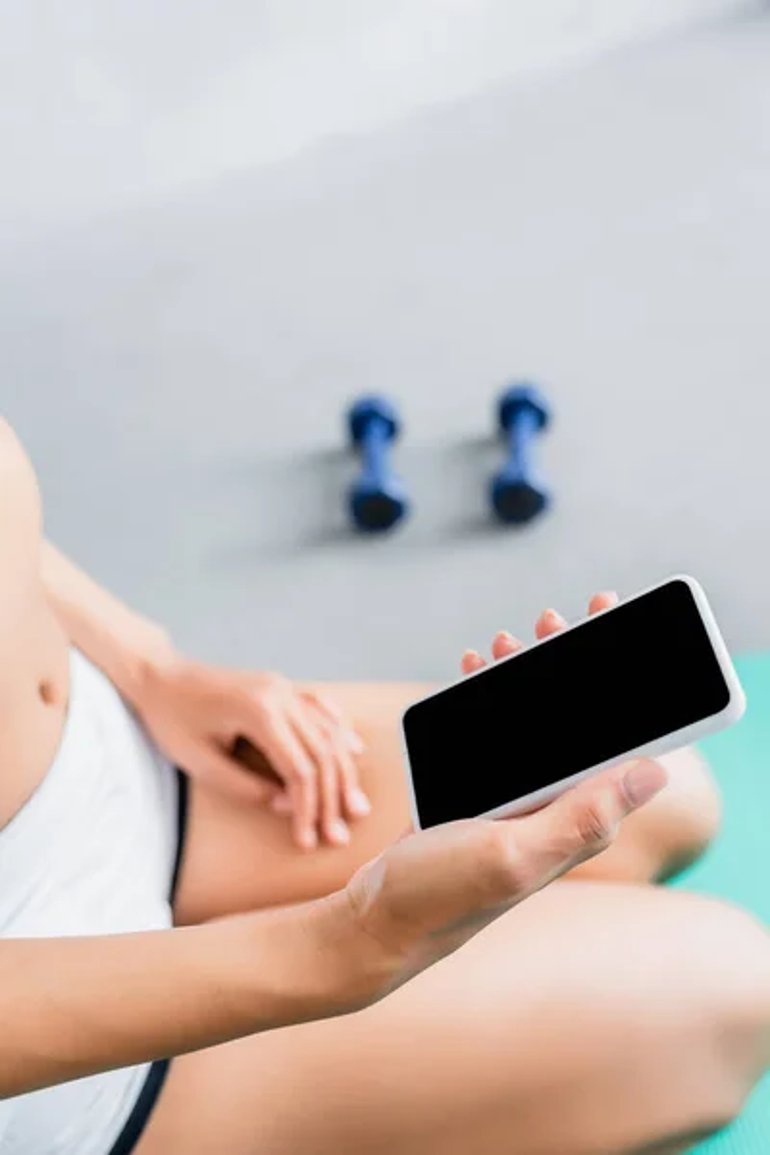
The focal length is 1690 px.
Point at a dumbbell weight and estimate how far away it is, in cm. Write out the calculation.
Position in the image: (520, 461)
Opposite edges: (516, 522), (524, 384)
Apparent span = sqrt((524 - 516)**2 + (522 - 384)**2) = 138 px
Physical span ~ 15.9 cm
Distance = focal length * physical span / apparent span = 1690 * 15.9 / 138 = 194.7 cm
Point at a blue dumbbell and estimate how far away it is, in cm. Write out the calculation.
Position in the image: (376, 466)
Opposite edges: (372, 395), (378, 532)
Apparent span = sqrt((378 - 372)**2 + (532 - 395)**2) = 137 px
Physical span ~ 16.1 cm
Distance = focal length * physical span / apparent span = 1690 * 16.1 / 137 = 198.6 cm
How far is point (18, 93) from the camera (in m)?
2.492
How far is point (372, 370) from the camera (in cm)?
219.5
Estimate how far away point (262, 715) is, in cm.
134.7
